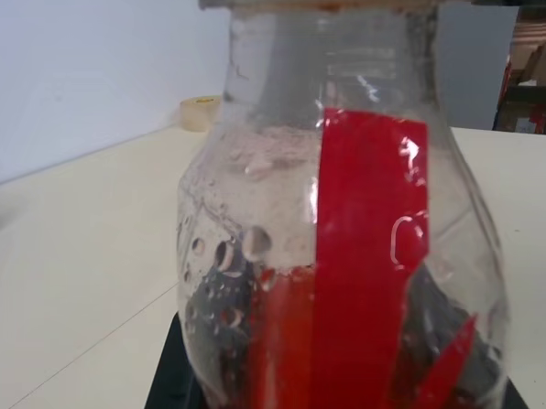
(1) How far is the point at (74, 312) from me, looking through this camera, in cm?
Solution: Close to 27.4 cm.
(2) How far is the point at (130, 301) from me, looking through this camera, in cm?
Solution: Close to 28.1 cm.
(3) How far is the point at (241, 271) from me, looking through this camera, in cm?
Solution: Close to 6.3 cm.
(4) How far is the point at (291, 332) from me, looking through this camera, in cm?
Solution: Close to 5.5 cm.
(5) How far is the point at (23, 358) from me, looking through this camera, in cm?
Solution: Close to 23.9 cm.
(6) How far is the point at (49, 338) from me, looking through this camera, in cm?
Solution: Close to 25.3 cm.
